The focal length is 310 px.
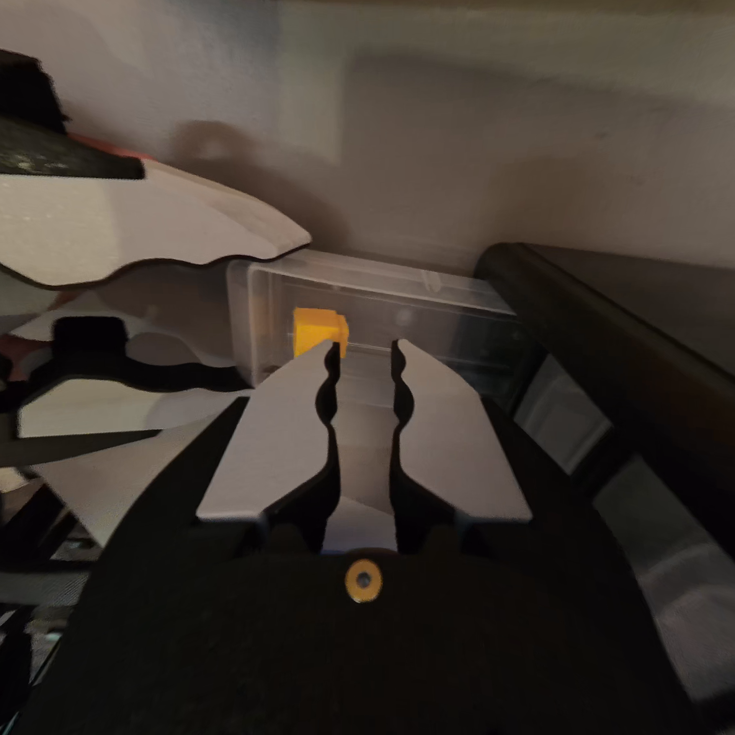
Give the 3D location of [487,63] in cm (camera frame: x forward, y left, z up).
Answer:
(12.0, -4.7, 11.9)

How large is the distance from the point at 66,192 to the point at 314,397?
7.9 centimetres

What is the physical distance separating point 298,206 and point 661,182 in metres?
0.169

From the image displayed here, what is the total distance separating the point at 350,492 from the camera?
283mm

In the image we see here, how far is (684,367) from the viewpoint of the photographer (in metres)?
0.060

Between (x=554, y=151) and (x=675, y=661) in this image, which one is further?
(x=554, y=151)

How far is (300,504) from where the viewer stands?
0.066m

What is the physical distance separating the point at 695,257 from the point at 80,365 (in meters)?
0.278

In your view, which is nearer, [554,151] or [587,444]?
[587,444]

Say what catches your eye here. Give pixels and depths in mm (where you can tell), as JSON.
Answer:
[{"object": "block", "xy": [314, 330], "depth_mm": 138}, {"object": "drawer", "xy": [397, 294]}]

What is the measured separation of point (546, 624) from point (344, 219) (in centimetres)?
16.0

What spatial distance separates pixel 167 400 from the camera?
12.2cm

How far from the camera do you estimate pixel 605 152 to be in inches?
5.34

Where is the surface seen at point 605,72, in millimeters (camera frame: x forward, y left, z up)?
(121, -93, 116)

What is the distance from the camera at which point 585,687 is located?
0.039 meters

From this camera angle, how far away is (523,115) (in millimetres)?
129

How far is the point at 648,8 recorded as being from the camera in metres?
0.111

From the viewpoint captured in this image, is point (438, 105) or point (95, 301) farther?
point (95, 301)
